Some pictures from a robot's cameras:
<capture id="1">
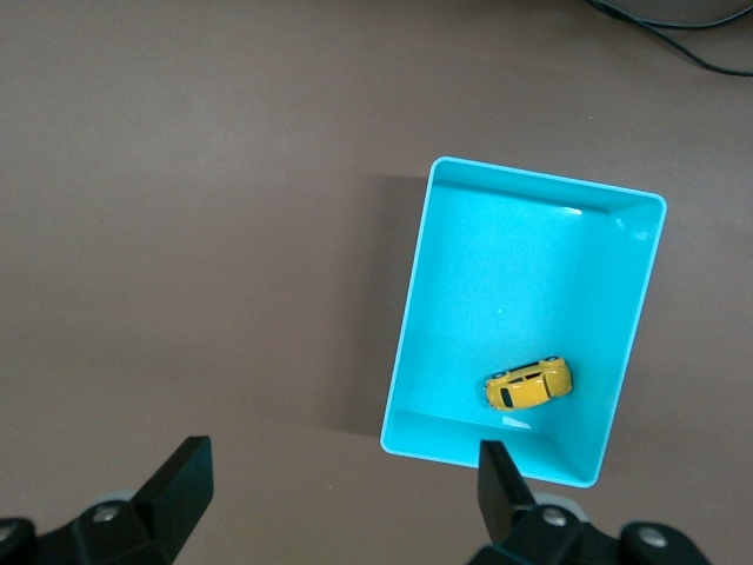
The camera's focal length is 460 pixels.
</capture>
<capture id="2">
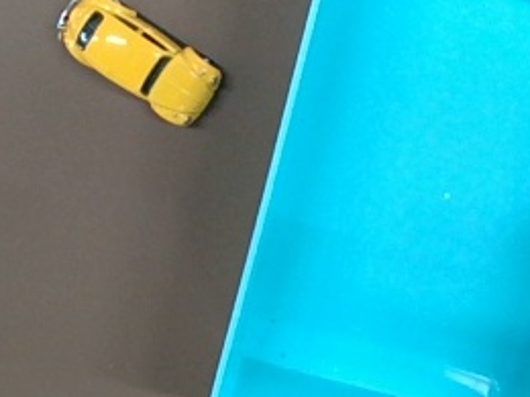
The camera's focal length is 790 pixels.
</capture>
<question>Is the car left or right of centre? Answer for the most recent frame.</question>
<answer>Left</answer>
